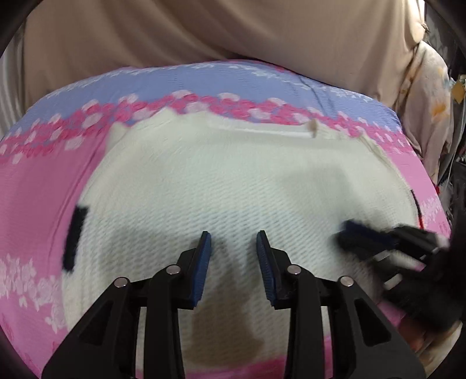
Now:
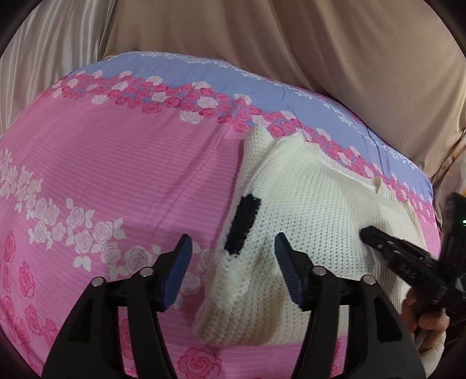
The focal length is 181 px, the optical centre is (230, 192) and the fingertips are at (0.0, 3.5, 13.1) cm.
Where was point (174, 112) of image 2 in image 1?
[62, 145]
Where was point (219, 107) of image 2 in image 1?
[101, 119]
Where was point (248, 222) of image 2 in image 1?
[74, 236]
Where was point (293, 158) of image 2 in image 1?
[148, 142]
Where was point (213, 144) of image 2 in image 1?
[86, 162]
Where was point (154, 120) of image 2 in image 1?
[49, 160]
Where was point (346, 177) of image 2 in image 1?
[259, 133]
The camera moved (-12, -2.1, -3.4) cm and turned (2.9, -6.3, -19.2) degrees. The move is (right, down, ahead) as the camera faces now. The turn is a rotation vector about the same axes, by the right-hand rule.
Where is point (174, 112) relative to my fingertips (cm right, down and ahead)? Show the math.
In image 1: (62, 145)
Lens distortion: too large to triangulate
Estimated depth ≈ 24.8 cm
Right of the camera ≈ -8.6 cm
Down from the camera ≈ -12.2 cm
Offset = (right, down, depth) − fingertips = (-8.6, -12.2, 24.8) − (0.0, 3.5, 13.1) = (-8.6, -15.7, 11.7) cm
If I closed now, would that point be between the fingertips? no
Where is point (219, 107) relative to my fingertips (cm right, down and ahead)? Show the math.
In image 1: (101, 119)
Lens distortion: too large to triangulate
Estimated depth ≈ 28.4 cm
Right of the camera ≈ -1.9 cm
Down from the camera ≈ -14.5 cm
Offset = (right, down, depth) − fingertips = (-1.9, -14.5, 28.4) − (0.0, 3.5, 13.1) = (-1.9, -18.0, 15.3) cm
If I closed now, would that point be between the fingertips? no
